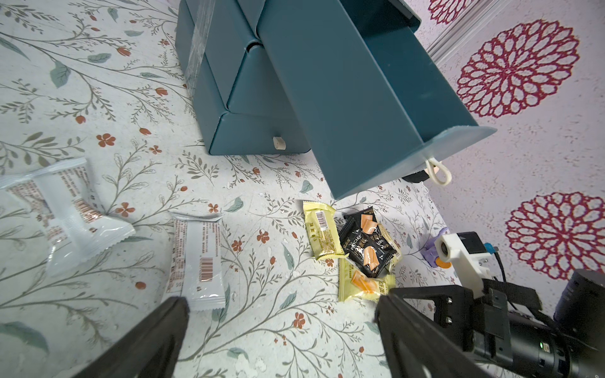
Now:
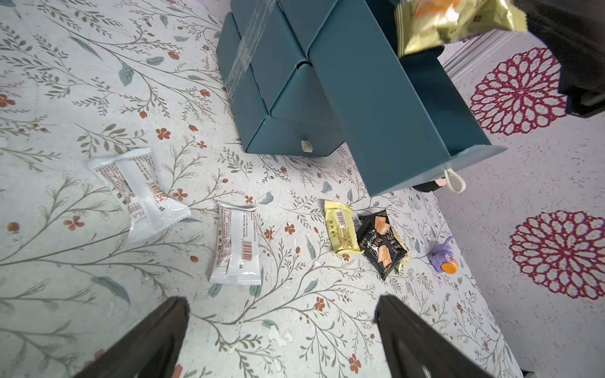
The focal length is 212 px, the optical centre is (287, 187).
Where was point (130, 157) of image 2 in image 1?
[56, 171]
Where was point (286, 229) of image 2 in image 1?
[259, 237]
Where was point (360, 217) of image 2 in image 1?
[345, 216]
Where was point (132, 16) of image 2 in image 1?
[72, 9]
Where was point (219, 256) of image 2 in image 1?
[171, 279]
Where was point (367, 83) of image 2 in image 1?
[322, 59]
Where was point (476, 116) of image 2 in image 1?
[464, 100]
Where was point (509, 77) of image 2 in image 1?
[495, 57]
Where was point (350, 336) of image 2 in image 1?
[335, 354]
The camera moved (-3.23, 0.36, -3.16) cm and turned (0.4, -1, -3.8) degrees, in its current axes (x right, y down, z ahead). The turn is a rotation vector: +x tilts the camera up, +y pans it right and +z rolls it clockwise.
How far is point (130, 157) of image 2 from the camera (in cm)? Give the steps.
Same point in image 1: (56, 171)
Lens distortion: small
Corrected for the turn = (56, 171) rotated by (-0.4, 1, 3.8) degrees = (66, 158)
Shift in x = 66 - 130 = -64 px
Pixels from centre = 66 - 287 = -221 px
Depth = (focal length * move right - pixels from centre * move ahead) / shift = (212 * (-3.23) - (-221) * (-3.16)) / (-64) = (-684.76 - 698.36) / (-64) = -1383.12 / (-64) = 21.6 cm
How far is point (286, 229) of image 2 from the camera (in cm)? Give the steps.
Same point in image 1: (259, 237)
Lens distortion: small
Corrected for the turn = (259, 237) rotated by (-0.4, 1, 3.8) degrees = (259, 237)
Shift in x = 259 - 286 = -27 px
Pixels from centre = 259 - 287 = -28 px
Depth = (focal length * move right - pixels from centre * move ahead) / shift = (212 * (-3.23) - (-28) * (-3.16)) / (-27) = (-684.76 - 88.48) / (-27) = -773.24 / (-27) = 28.6 cm
